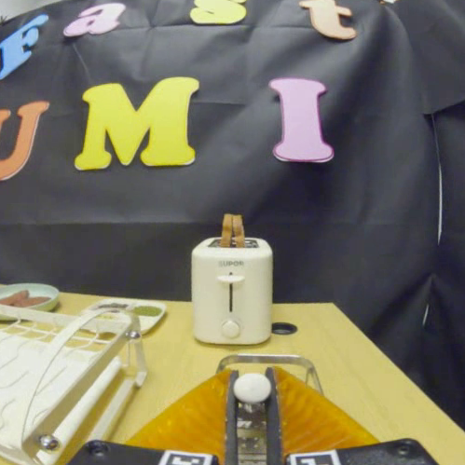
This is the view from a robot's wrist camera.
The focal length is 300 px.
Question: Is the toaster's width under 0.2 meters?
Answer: Yes.

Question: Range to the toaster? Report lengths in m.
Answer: 0.415

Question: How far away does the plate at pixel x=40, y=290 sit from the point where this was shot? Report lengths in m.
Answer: 0.625

